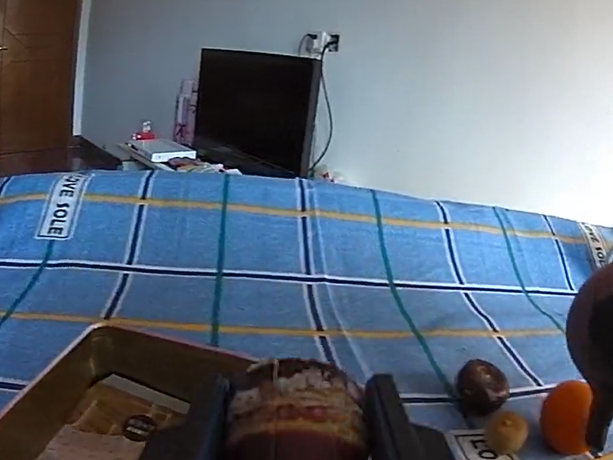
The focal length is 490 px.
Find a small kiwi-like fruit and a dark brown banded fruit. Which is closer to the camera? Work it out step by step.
Small kiwi-like fruit: at (507, 431), depth ≈ 24.8 cm
Dark brown banded fruit: at (293, 426), depth ≈ 9.7 cm
Comparison: 9.7 < 24.8
Answer: dark brown banded fruit
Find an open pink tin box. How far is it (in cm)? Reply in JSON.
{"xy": [49, 406], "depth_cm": 20.9}
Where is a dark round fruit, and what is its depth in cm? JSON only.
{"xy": [481, 386], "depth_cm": 28.4}
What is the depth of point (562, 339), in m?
0.387
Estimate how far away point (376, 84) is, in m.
1.617
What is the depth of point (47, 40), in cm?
355.6
